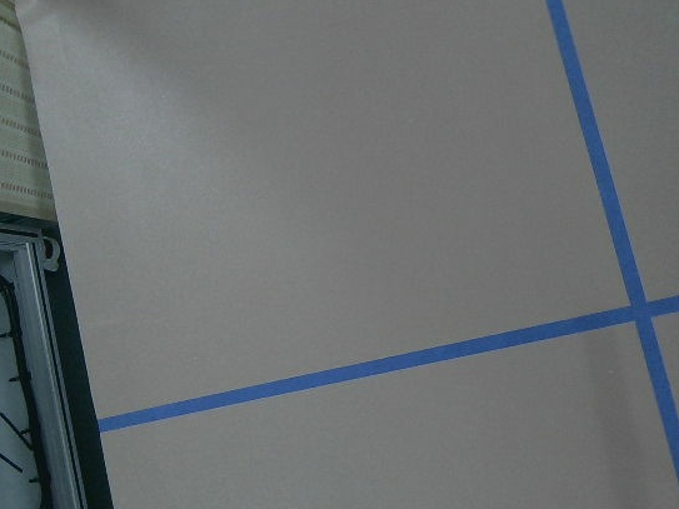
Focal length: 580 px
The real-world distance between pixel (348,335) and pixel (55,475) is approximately 114 cm.
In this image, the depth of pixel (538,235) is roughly 39 cm.
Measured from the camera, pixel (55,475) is 126 cm away.
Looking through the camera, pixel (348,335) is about 41 cm away.
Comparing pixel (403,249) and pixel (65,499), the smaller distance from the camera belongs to pixel (403,249).
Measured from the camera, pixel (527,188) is 39 cm away.
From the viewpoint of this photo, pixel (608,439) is 37 cm away.
